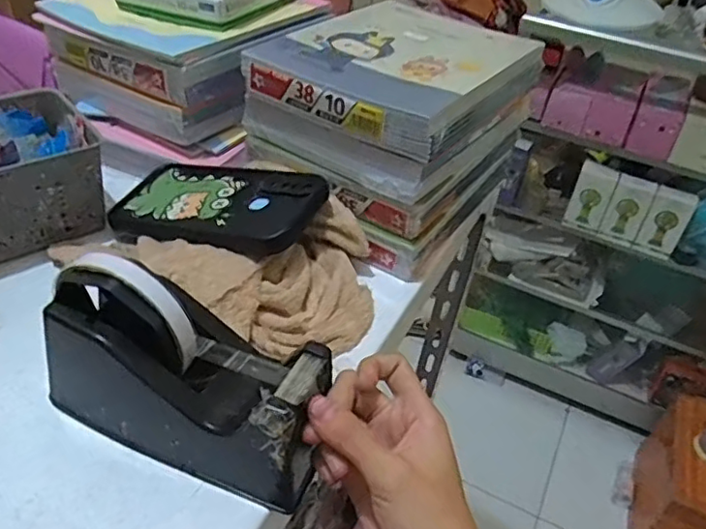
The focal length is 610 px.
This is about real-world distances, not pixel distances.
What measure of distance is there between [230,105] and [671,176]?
3.662ft

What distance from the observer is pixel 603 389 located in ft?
5.592

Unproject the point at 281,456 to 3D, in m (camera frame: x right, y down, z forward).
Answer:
(-0.034, 0.092, 0.292)

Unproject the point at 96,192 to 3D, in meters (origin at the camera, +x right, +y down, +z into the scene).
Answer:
(-0.191, -0.053, 0.453)

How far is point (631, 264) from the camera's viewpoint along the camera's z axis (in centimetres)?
167.6

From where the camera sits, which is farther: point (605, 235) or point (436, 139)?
point (605, 235)

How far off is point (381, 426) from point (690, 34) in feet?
4.114

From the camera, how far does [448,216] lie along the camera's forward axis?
49.4 centimetres

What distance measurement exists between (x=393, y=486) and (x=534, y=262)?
1.389 meters

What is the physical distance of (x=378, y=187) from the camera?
17.17 inches

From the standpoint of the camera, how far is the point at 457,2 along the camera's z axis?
2.084m

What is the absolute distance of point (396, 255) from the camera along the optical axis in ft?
1.511

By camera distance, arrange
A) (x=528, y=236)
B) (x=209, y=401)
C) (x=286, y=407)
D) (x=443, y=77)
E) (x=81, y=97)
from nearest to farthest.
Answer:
1. (x=286, y=407)
2. (x=209, y=401)
3. (x=443, y=77)
4. (x=81, y=97)
5. (x=528, y=236)

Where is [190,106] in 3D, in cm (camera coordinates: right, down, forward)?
(-13.0, -12.6, 48.5)

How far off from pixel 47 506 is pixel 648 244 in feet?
4.536

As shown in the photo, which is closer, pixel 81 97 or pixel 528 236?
pixel 81 97

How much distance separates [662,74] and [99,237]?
1261 millimetres

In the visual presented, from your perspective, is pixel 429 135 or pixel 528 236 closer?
pixel 429 135

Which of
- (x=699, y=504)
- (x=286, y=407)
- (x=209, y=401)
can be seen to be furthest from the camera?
(x=699, y=504)

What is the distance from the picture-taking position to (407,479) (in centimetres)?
27.7

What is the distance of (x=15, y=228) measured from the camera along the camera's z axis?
0.430 meters

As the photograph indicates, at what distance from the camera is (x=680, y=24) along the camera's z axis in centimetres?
121.4

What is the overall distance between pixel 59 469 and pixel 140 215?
0.192 m
